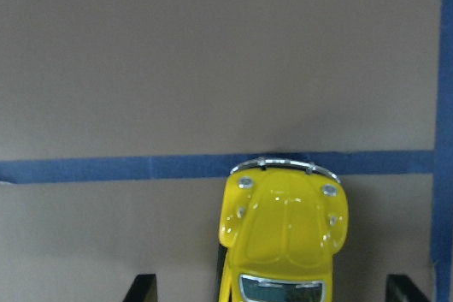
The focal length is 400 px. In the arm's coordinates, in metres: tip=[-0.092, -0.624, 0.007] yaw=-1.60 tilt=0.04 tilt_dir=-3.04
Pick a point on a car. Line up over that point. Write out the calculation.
Car: pixel (283, 257)
Going straight down, the gripper lands at: (268, 285)
Offset right in the picture: about 0.003 m
Offset up in the picture: about 0.023 m
Picture right, in the arm's axes = (cos(yaw), sin(yaw)) = (cos(-1.60), sin(-1.60)) = (-0.029, -1.000)
Picture up, in the arm's axes = (-sin(yaw), cos(yaw)) = (1.000, -0.029)
Move = offset right * picture right + offset up * picture up = 0.003 * (-0.029, -1.000) + 0.023 * (1.000, -0.029) = (0.023, -0.004) m
New position = tip + move = (-0.092, -0.624) + (0.023, -0.004) = (-0.069, -0.628) m
Length of the move = sqrt(0.023^2 + (-0.004)^2) = 0.023 m
Lined up to begin with (within 0.02 m)? 0.023 >= 0.02, so no
